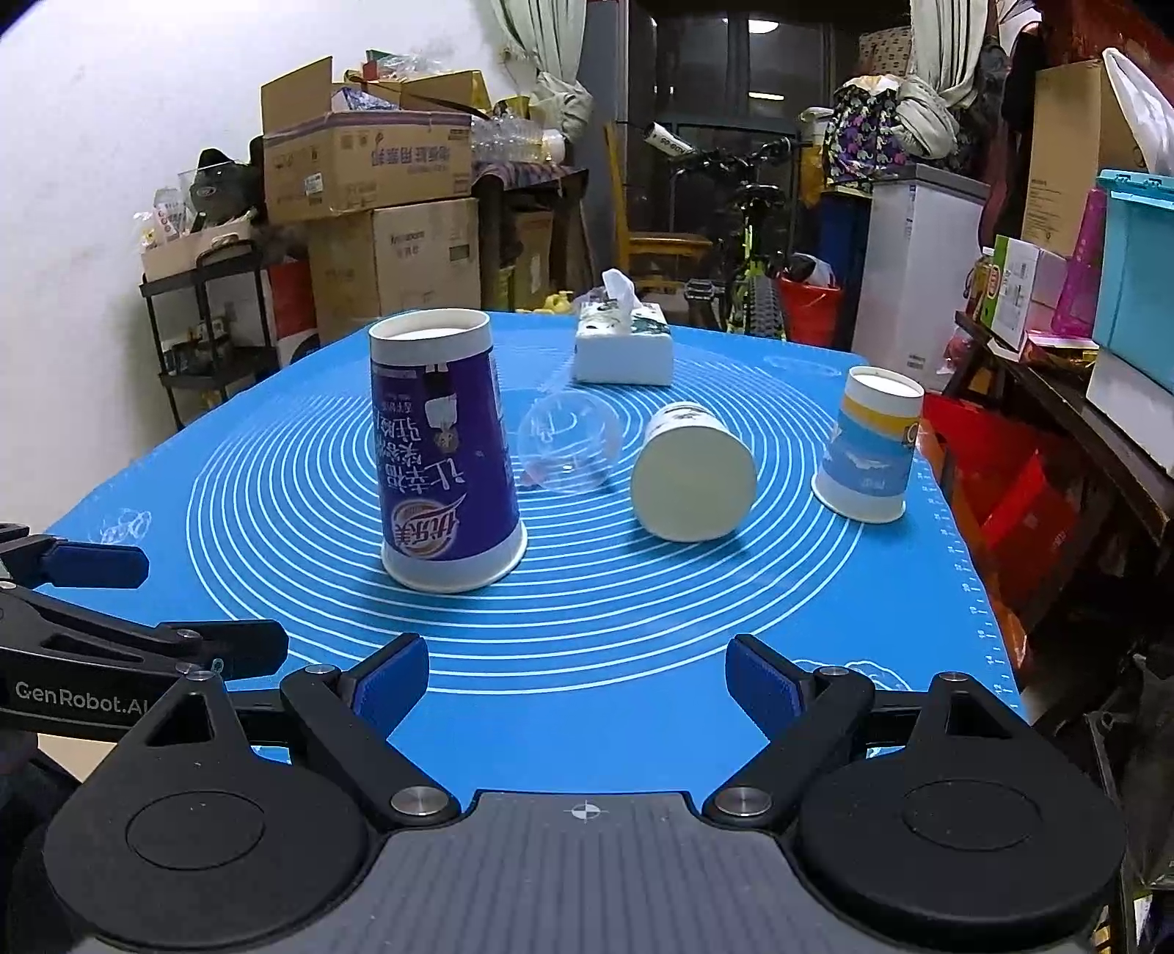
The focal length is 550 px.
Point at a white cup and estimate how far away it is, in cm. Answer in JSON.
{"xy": [694, 478], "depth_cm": 28.2}
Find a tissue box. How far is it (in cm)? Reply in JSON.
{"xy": [624, 346], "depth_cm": 47.8}
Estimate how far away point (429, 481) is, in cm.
23.5
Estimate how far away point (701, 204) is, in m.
2.791
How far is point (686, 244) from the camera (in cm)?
200.1
